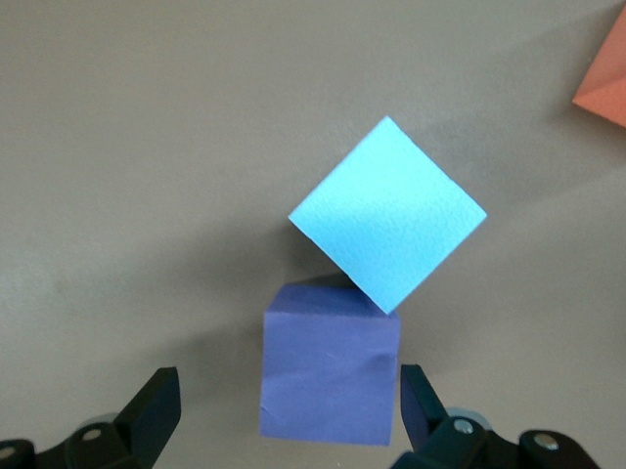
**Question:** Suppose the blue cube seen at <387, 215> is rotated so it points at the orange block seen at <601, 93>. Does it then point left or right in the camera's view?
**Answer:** Right.

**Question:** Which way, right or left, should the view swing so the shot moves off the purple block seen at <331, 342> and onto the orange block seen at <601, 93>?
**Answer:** Right.

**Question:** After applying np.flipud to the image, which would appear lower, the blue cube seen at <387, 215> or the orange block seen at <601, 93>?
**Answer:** The orange block.

